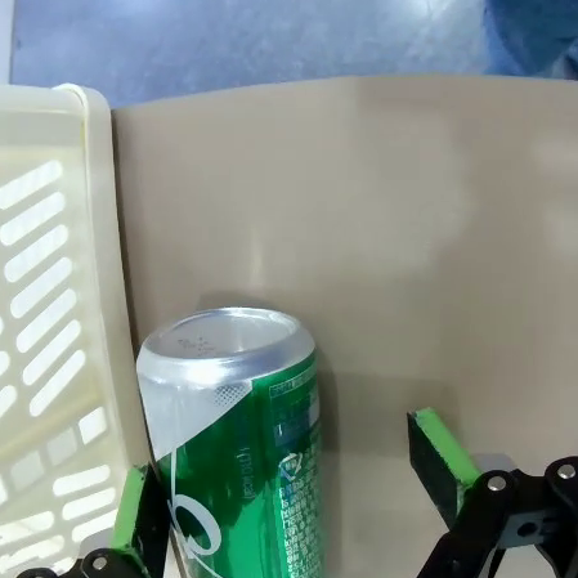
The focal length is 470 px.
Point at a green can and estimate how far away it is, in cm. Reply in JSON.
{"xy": [243, 464], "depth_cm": 11.5}
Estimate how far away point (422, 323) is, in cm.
13.4
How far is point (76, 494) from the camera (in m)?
0.159
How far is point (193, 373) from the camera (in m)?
0.115
